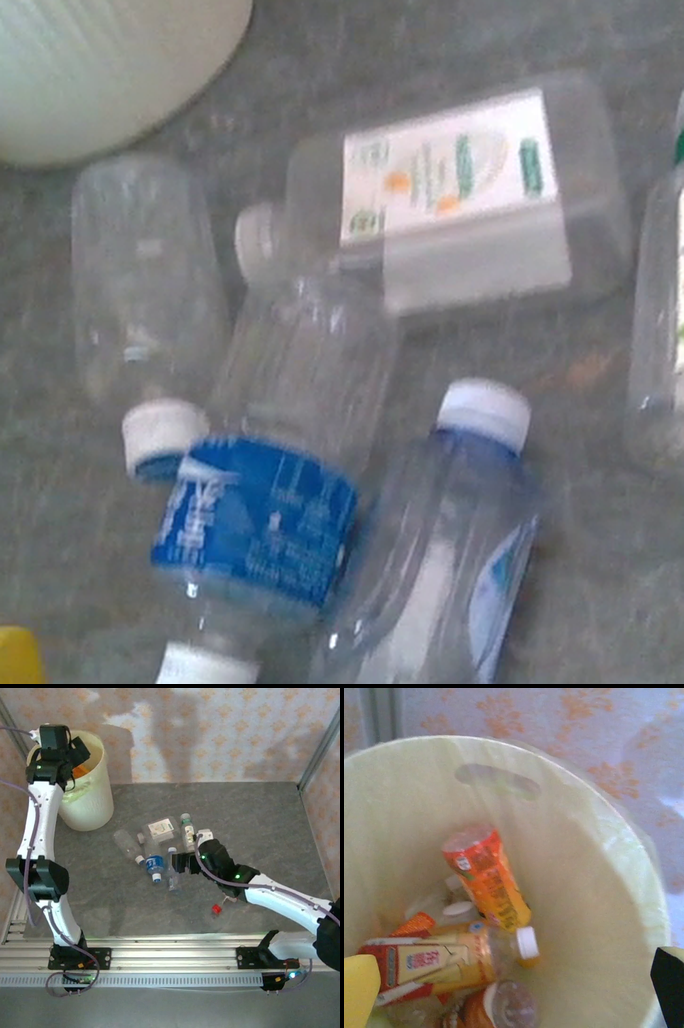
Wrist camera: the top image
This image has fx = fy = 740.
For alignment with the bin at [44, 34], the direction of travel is left.
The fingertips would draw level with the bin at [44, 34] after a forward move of 361 mm.
